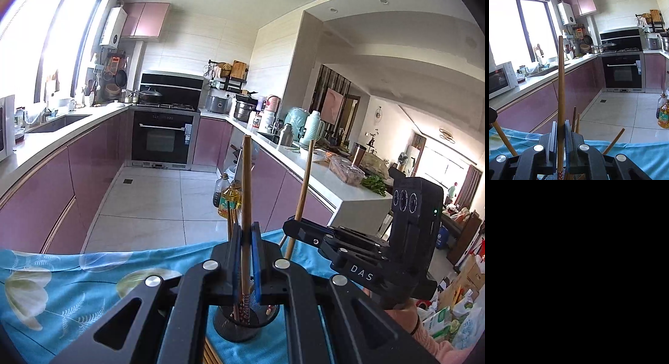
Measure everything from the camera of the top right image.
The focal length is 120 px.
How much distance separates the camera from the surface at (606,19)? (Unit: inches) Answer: about 91.6 in
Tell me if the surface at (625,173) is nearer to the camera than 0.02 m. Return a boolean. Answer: false
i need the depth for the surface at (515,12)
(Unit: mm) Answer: about 1410 mm
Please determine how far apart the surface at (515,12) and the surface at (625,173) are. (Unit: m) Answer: about 2.125 m
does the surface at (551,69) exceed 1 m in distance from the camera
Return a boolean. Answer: true
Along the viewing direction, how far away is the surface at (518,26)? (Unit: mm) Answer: about 1497 mm
